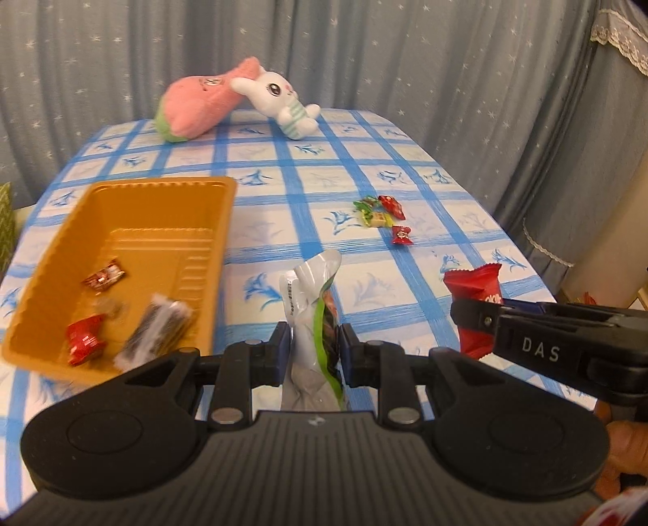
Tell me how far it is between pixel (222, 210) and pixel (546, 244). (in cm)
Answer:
approximately 139.4 centimetres
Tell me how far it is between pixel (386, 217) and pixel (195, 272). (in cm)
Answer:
approximately 27.5 centimetres
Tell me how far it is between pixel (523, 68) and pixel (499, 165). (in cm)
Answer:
approximately 44.1 centimetres
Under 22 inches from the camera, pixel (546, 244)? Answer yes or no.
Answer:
no
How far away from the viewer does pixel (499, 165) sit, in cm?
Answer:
approximately 105.7 centimetres
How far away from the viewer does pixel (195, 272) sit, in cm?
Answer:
approximately 32.7 centimetres
